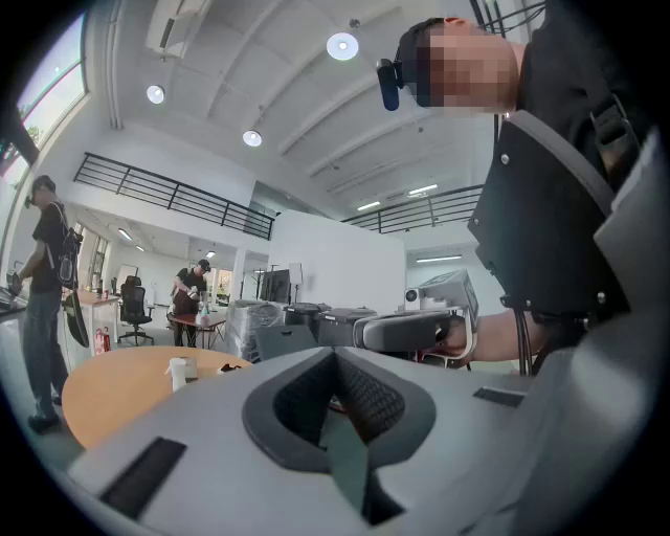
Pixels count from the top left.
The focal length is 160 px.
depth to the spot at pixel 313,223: 475 centimeters
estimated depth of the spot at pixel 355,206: 1012 centimeters
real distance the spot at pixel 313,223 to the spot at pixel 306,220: 44 centimeters
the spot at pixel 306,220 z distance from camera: 503 centimeters
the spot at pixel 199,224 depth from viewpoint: 443 centimeters
